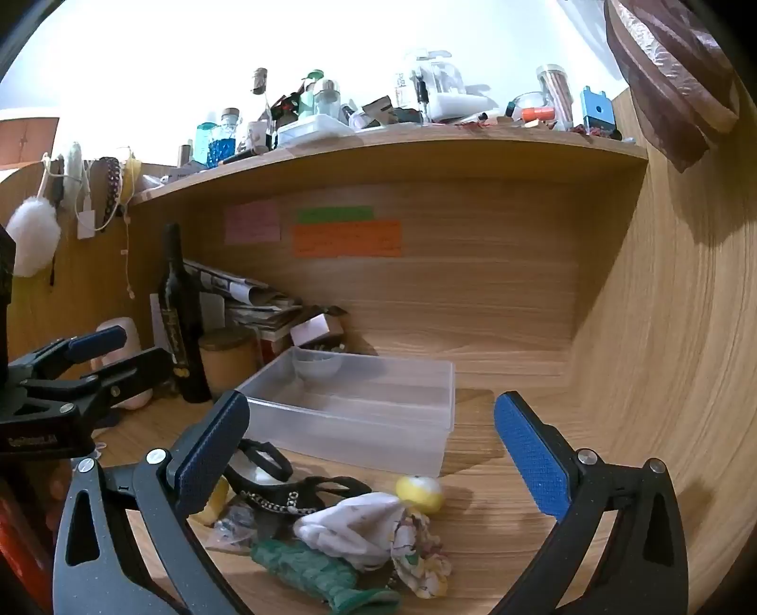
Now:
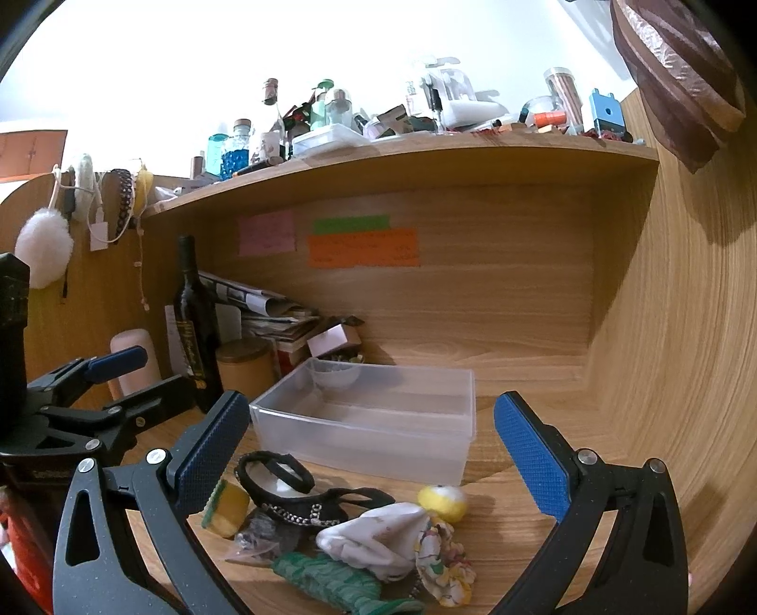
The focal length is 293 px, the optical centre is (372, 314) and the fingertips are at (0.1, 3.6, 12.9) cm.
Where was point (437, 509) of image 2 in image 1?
[413, 499]
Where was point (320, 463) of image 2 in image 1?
[299, 451]
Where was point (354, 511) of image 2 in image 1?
[331, 499]
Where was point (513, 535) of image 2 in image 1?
[489, 528]
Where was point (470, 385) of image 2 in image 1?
[450, 377]
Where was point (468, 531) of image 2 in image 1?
[445, 522]
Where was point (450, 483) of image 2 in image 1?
[428, 474]
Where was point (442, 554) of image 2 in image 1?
[417, 545]
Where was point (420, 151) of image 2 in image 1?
[404, 142]
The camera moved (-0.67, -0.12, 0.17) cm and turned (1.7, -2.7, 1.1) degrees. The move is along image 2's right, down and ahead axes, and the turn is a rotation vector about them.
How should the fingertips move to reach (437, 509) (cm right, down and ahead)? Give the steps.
In image 1: (413, 499)
Lens distortion: too large to triangulate
Depth ≈ 20.2 cm
Right of the camera ≈ 5.4 cm
Down from the camera ≈ 16.4 cm
From the fingertips = (right, down, depth) - fingertips = (5.4, 16.4, 20.2) - (0.1, 3.6, 12.9) = (5.3, 12.8, 7.3) cm
Between the fingers? no
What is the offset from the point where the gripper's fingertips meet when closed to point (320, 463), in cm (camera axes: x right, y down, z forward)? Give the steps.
In image 1: (299, 451)
Lens distortion: too large to triangulate
Depth ≈ 31.2 cm
Right of the camera ≈ -6.2 cm
Down from the camera ≈ 17.7 cm
From the fingertips = (right, down, depth) - fingertips = (-6.2, 17.7, 31.2) - (0.1, 3.6, 12.9) = (-6.3, 14.1, 18.3) cm
Between the fingers? no
